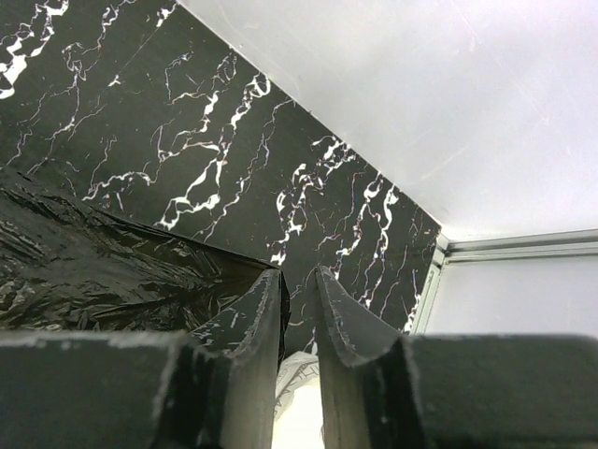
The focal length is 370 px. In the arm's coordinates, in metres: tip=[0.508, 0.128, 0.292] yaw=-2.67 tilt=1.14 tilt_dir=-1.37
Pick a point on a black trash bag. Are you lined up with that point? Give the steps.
Black trash bag: pixel (81, 268)
Spot straight below the gripper: (169, 292)
Error right in the picture: about -0.080 m
Error up in the picture: about 0.022 m
Picture right, in the arm's axes = (cos(yaw), sin(yaw)) = (cos(-2.67), sin(-2.67)) = (-0.891, -0.454)
Picture up, in the arm's axes = (-sin(yaw), cos(yaw)) = (0.454, -0.891)
Move = error right * picture right + error up * picture up = -0.080 * (-0.891, -0.454) + 0.022 * (0.454, -0.891) = (0.081, 0.017) m
Goal = tip + move = (0.508, 0.128) + (0.081, 0.017) = (0.589, 0.145) m
Distance to move = sqrt(0.081^2 + 0.017^2) = 0.083 m
Lined up (within 0.02 m)? 0.083 >= 0.02, so no
